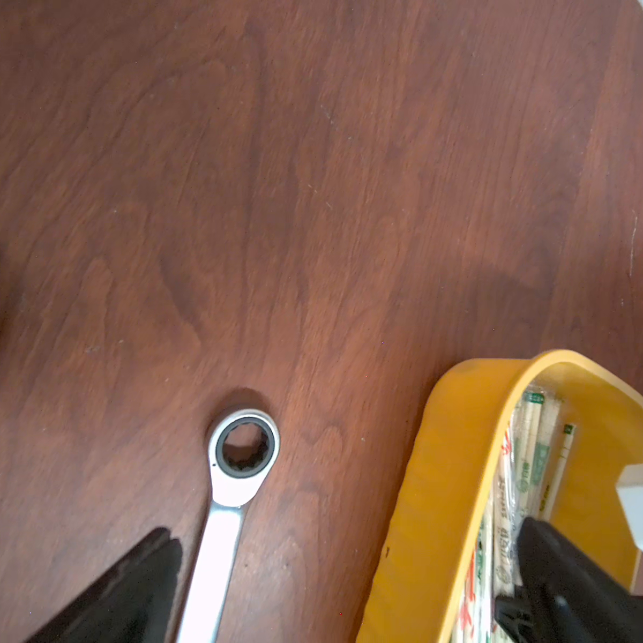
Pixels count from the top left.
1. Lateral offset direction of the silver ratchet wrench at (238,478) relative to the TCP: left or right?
left
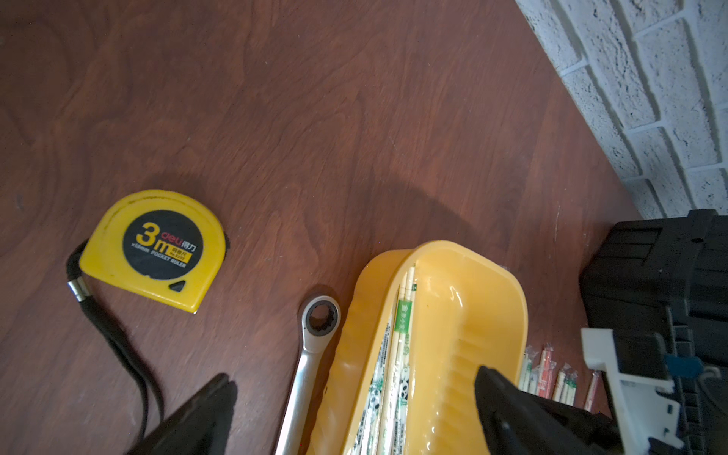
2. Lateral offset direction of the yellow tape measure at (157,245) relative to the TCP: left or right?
left
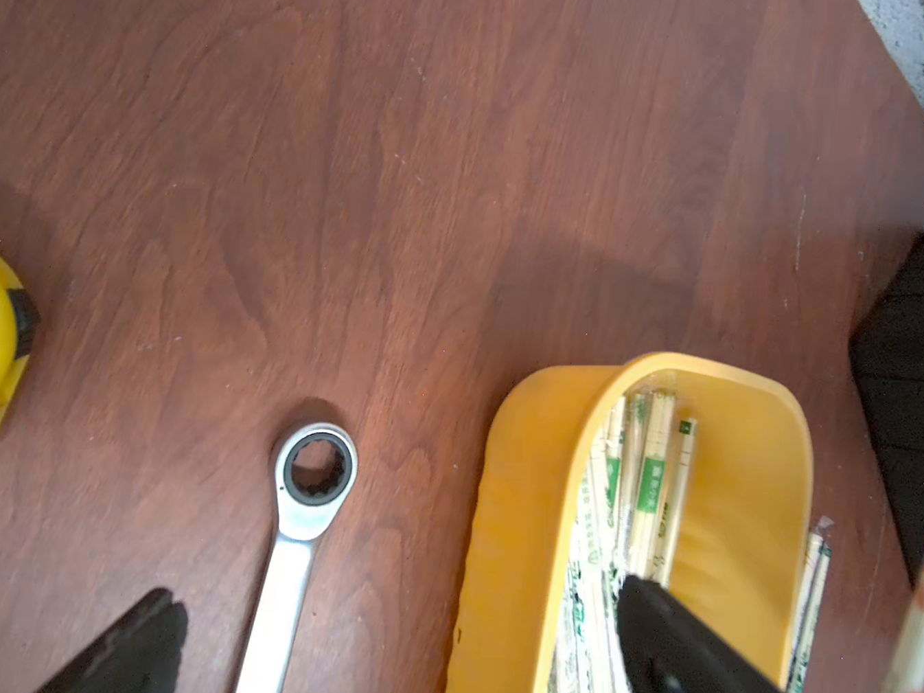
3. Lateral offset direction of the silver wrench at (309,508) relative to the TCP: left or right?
left
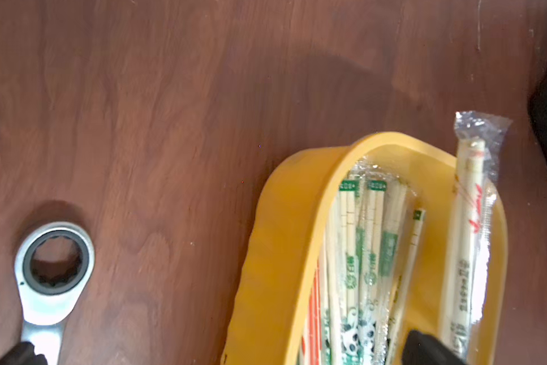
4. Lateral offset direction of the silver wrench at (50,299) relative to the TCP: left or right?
left
